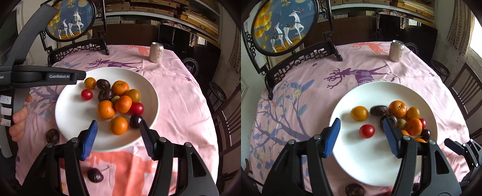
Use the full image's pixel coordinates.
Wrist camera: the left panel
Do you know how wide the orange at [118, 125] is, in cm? roughly 3.6 cm
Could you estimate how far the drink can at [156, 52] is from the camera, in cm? Close to 35.0 cm.
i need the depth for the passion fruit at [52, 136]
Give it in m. Somewhere near 0.157 m.
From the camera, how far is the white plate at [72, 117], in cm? About 20.5 cm from the camera.
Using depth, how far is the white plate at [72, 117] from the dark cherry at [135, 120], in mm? Around 151 mm, point to point.
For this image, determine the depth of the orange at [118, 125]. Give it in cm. 15.9 cm.
